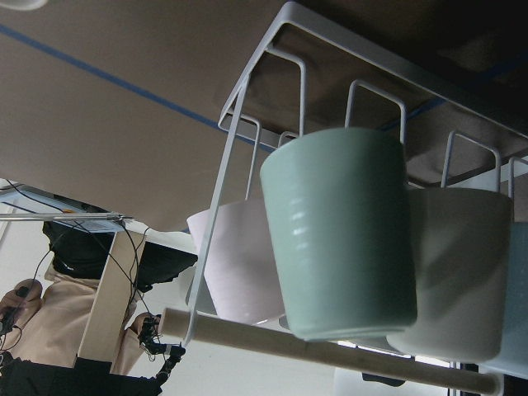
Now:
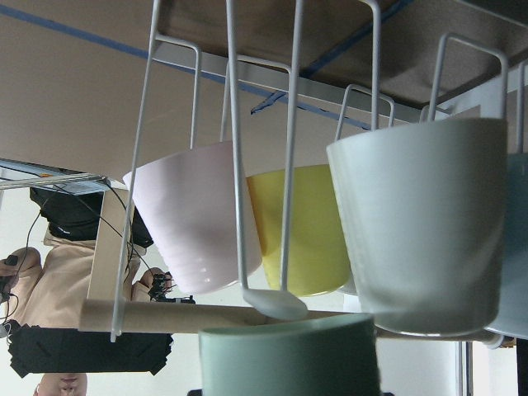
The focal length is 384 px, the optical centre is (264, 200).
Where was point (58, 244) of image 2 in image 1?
[59, 280]
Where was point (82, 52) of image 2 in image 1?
[161, 115]
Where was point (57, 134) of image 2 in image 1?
[107, 176]
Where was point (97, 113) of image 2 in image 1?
[152, 162]
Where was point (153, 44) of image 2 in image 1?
[224, 117]
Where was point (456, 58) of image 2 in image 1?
[460, 152]
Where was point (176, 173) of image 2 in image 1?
[237, 218]
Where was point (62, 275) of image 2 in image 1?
[58, 311]
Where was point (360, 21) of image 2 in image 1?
[387, 117]
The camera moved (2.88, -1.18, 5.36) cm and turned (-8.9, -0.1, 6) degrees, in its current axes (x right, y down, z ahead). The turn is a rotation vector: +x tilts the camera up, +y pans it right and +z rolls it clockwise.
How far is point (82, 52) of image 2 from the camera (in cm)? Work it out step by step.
In image 1: (161, 115)
Lens distortion: small
Without the rotation = (161, 115) rotated by (8.9, 0.1, -6) degrees = (145, 62)
Parallax in x = 145 - 82 = 63 px
Pixels from centre = 145 - 264 = -119 px
Depth = (focal length * move right - pixels from centre * move ahead) / parallax = (384 * 2.88 - (-119) * 5.36) / 63 = (1105.92 - (-637.84)) / 63 = 1743.76 / 63 = 27.7 cm
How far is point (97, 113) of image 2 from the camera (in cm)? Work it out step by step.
In image 1: (152, 162)
Lens distortion: small
Without the rotation = (152, 162) rotated by (8.9, 0.1, -6) degrees = (143, 113)
Parallax in x = 143 - 97 = 46 px
Pixels from centre = 143 - 264 = -121 px
Depth = (focal length * move right - pixels from centre * move ahead) / parallax = (384 * 2.88 - (-121) * 5.36) / 46 = (1105.92 - (-648.56)) / 46 = 1754.48 / 46 = 38.1 cm
